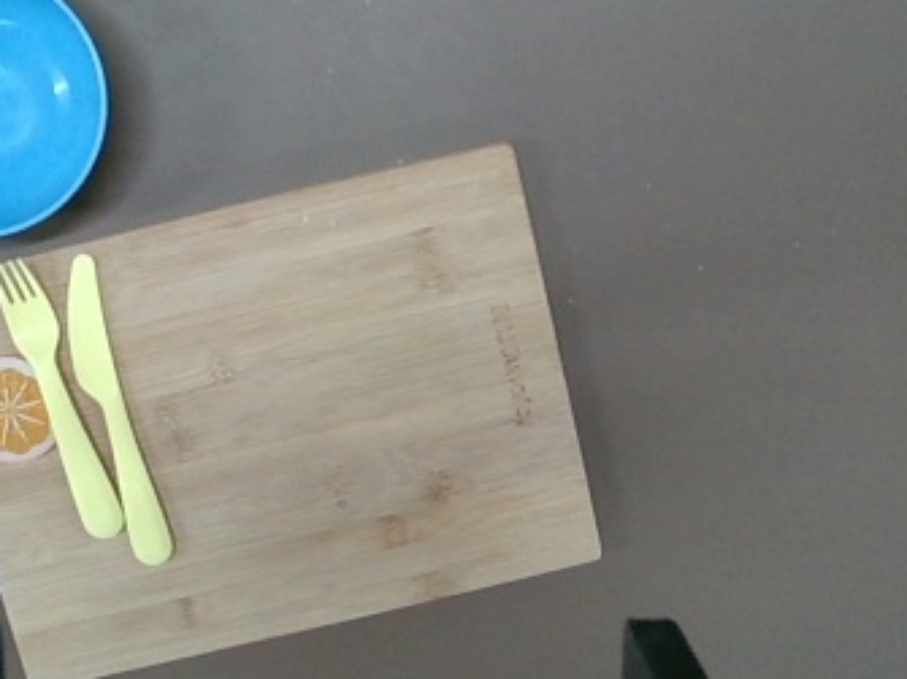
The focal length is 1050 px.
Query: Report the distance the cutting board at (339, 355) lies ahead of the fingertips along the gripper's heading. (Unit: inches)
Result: Approx. 15.7 in
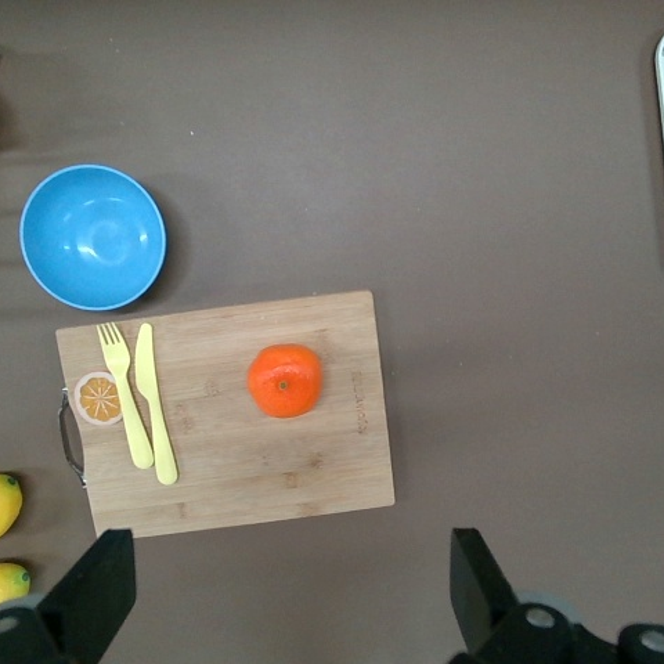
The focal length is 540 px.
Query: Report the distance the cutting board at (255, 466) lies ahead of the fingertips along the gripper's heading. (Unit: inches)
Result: Approx. 15.9 in
